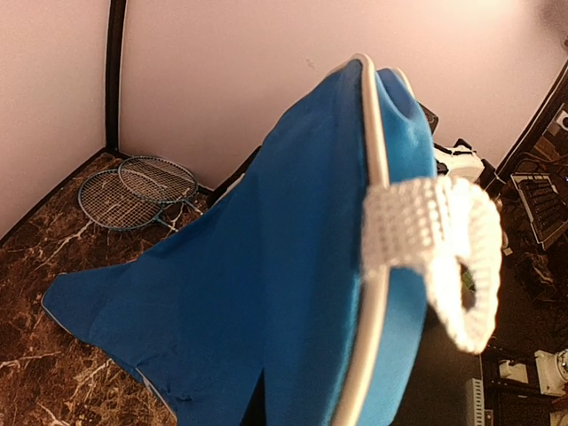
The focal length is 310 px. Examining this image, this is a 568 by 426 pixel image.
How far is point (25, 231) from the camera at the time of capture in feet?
1.74

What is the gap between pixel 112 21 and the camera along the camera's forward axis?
0.58m

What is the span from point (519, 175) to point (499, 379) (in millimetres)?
550

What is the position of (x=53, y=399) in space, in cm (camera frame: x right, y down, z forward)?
(-36.8, 30.7, 34.3)

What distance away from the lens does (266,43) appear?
579mm

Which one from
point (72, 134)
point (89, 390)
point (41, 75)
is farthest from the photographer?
point (72, 134)

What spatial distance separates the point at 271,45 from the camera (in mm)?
581

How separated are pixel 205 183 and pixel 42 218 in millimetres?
465

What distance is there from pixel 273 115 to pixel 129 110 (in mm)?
434

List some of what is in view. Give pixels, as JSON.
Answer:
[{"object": "cover", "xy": [221, 293]}]

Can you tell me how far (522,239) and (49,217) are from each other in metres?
3.74

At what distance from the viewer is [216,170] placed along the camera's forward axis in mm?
830

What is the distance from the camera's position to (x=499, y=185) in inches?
23.49

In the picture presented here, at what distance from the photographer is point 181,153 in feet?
2.69

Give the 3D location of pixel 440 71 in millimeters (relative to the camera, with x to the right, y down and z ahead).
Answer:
(336, -292, 514)

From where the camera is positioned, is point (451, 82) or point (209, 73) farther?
point (209, 73)

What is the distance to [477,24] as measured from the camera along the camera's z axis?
0.43 metres

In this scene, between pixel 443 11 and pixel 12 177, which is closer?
pixel 443 11
